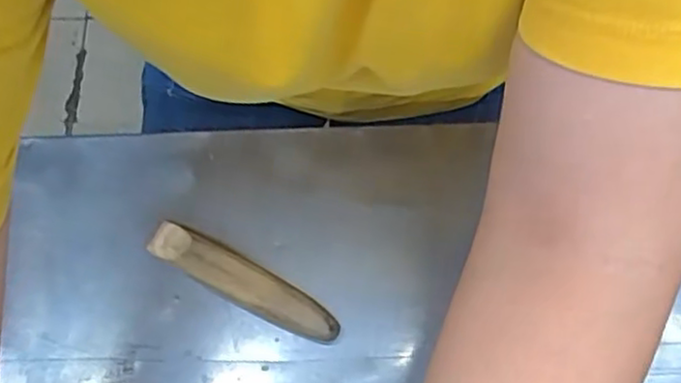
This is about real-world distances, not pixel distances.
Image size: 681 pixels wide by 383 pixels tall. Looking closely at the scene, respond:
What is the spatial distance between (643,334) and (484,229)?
0.07 meters

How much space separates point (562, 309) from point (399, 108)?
321 millimetres

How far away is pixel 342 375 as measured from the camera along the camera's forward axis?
42.5cm

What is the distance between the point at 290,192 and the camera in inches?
18.36

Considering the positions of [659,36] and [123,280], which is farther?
[123,280]

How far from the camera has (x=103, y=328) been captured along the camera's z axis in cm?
43.5

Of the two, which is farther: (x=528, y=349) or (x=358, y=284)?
(x=358, y=284)

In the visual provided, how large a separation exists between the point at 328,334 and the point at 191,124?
0.772ft

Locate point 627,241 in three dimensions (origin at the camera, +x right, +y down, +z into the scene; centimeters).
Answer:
(9.9, 1.7, 23.6)

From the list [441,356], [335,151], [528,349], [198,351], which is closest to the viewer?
[528,349]

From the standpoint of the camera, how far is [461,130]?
1.535 ft

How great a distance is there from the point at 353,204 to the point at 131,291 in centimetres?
15.7

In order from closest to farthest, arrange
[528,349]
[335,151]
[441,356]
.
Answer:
1. [528,349]
2. [441,356]
3. [335,151]

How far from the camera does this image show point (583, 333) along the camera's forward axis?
242 millimetres

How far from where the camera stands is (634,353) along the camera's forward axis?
245 millimetres

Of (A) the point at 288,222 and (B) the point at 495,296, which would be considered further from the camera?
(A) the point at 288,222

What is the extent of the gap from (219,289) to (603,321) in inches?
9.73

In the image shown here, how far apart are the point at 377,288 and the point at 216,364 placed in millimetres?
113

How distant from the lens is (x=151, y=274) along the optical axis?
1.474 ft

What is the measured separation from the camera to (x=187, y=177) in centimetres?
47.5

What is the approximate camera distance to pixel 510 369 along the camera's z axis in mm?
250

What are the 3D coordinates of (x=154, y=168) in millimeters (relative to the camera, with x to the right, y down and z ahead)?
(-130, -16, 477)

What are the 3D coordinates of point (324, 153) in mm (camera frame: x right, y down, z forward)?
(-11, -27, 480)
